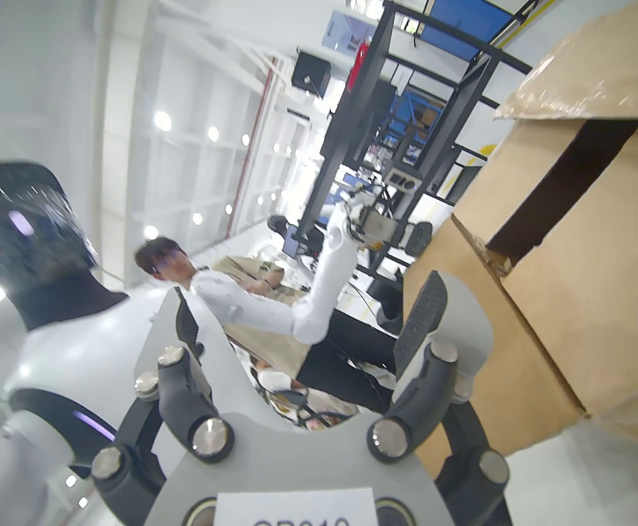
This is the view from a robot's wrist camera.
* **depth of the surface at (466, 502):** 63 mm
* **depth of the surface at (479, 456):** 69 mm
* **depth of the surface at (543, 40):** 1629 mm
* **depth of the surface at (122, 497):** 61 mm
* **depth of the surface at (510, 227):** 213 mm
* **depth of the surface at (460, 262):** 261 mm
